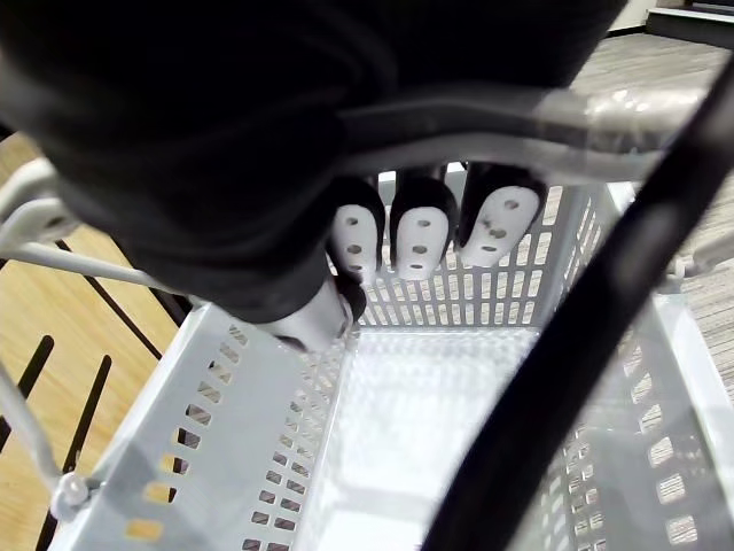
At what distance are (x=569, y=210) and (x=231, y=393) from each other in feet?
0.844

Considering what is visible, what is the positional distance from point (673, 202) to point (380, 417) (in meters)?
0.336

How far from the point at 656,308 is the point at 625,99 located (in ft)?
0.455

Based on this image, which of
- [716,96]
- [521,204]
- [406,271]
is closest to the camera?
[716,96]

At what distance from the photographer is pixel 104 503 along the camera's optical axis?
0.162 meters

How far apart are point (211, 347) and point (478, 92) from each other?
8.40 inches

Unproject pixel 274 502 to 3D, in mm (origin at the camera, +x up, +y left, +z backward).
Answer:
(-162, 63, -263)

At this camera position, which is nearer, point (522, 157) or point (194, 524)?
point (522, 157)

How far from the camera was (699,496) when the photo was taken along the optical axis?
0.129 m

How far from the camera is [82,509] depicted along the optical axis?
15.7 centimetres

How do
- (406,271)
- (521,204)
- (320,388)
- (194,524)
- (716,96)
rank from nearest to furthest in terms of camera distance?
1. (716,96)
2. (521,204)
3. (406,271)
4. (194,524)
5. (320,388)

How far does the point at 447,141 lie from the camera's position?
68 mm

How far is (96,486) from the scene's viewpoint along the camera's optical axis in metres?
0.165

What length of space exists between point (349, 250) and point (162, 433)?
0.167 m

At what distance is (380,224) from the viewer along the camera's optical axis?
0.306ft

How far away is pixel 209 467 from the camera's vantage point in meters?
0.209

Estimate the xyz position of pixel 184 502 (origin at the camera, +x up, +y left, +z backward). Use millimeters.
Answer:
(-119, 97, -193)

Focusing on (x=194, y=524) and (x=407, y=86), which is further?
(x=194, y=524)

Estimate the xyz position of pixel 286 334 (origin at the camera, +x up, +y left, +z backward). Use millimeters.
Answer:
(-13, 21, -100)

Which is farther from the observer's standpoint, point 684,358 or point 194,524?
point 194,524

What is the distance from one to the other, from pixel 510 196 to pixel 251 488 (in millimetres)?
253

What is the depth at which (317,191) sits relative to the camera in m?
0.067

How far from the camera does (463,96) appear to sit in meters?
0.062
